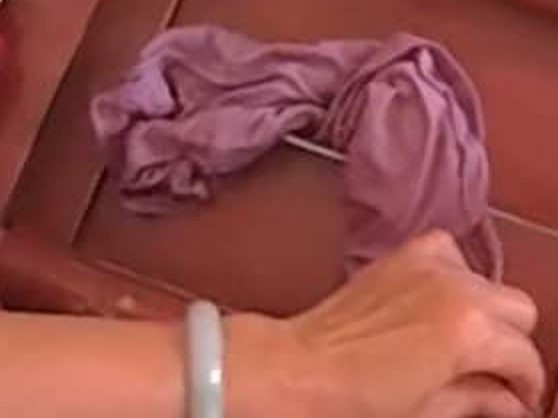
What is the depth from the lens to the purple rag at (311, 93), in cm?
53.1
